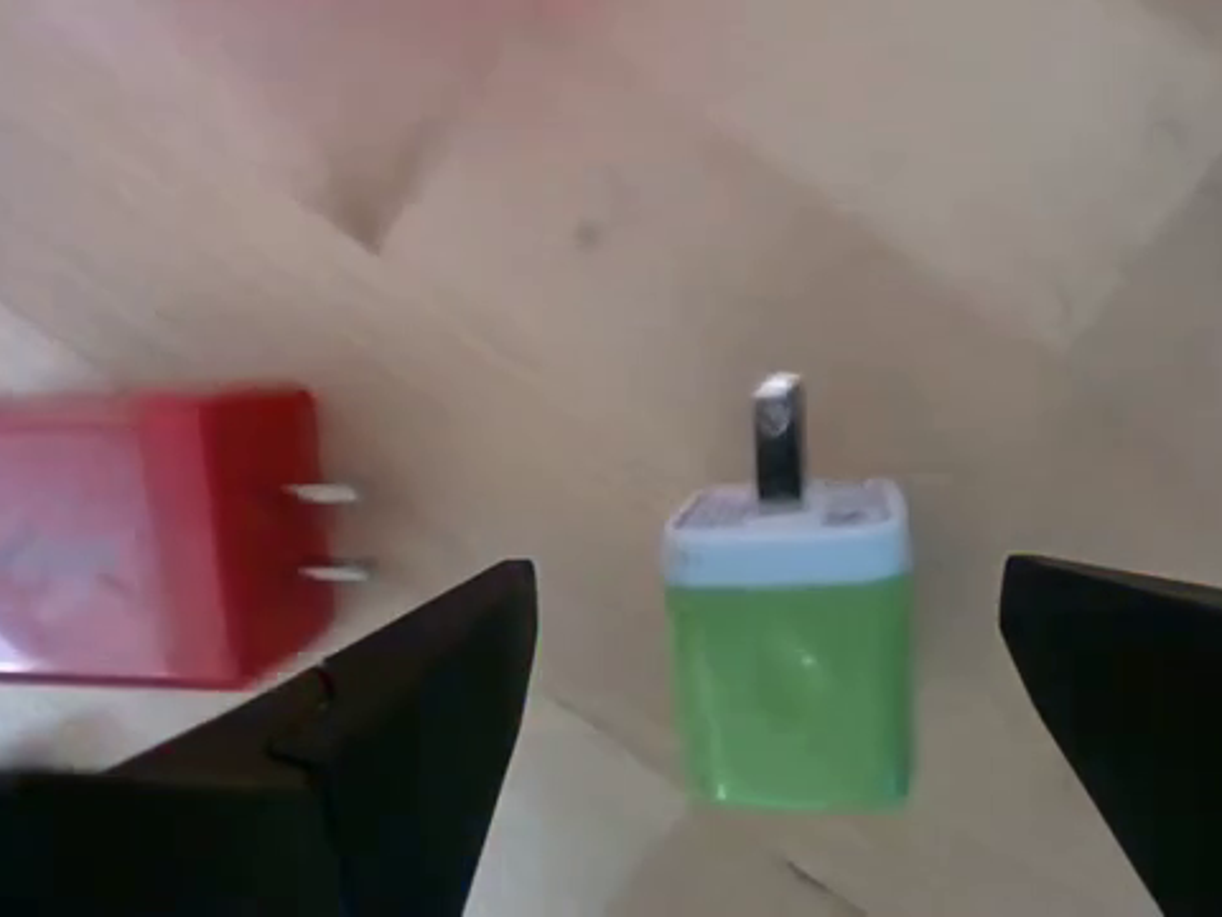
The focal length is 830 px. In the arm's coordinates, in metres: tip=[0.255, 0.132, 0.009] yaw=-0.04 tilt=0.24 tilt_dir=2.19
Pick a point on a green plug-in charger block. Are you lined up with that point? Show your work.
Green plug-in charger block: at (787, 645)
Going straight down, the gripper lands at: (785, 600)
Offset right in the image ~ 0.001 m
Offset up in the image ~ -0.004 m
Image right, in the arm's axes = (cos(yaw), sin(yaw)) = (cos(-0.04), sin(-0.04)) = (0.999, -0.040)
Image up, in the arm's axes = (-sin(yaw), cos(yaw)) = (0.040, 0.999)
Move = offset right * image right + offset up * image up = 0.001 * (0.999, -0.040) + (-0.004) * (0.040, 0.999) = (0.001, -0.004) m
New position = tip + move = (0.255, 0.132) + (0.001, -0.004) = (0.256, 0.128) m
Distance to move = sqrt(0.001**2 + (-0.004)**2) = 0.004 m
Lined up (within 0.02 m)? 0.004 < 0.02, so yes
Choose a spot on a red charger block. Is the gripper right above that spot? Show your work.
Red charger block: at (98, 571)
Going straight down, the gripper lands at: (785, 600)
Offset right in the image ~ -0.098 m
Offset up in the image ~ 0.000 m
Image right, in the arm's axes = (cos(yaw), sin(yaw)) = (cos(-0.04), sin(-0.04)) = (0.999, -0.040)
Image up, in the arm's axes = (-sin(yaw), cos(yaw)) = (0.040, 0.999)
Move = offset right * image right + offset up * image up = -0.098 * (0.999, -0.040) + 0.000 * (0.040, 0.999) = (-0.098, 0.004) m
New position = tip + move = (0.255, 0.132) + (-0.098, 0.004) = (0.157, 0.136) m
Distance to move = sqrt((-0.098)**2 + 0.004**2) = 0.098 m
Lined up (within 0.02 m)? 0.098 >= 0.02, so no
